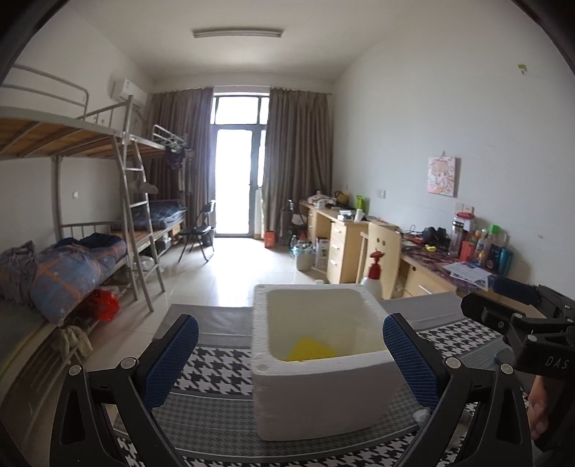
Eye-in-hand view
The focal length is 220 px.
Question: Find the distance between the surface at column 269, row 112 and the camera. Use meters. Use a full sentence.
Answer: Along the camera's viewing axis, the surface at column 269, row 112 is 3.435 m out.

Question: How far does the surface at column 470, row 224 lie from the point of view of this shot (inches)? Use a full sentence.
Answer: The surface at column 470, row 224 is at a depth of 42.0 in.

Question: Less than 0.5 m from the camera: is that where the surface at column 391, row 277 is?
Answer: no

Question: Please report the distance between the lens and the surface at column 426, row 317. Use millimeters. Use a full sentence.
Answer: The surface at column 426, row 317 appears at a camera distance of 500 mm.

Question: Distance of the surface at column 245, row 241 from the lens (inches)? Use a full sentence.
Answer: The surface at column 245, row 241 has a depth from the camera of 149.5 in.

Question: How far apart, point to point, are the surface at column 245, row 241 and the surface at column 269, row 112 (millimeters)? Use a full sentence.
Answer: The vector from the surface at column 245, row 241 to the surface at column 269, row 112 has a length of 2295 mm.

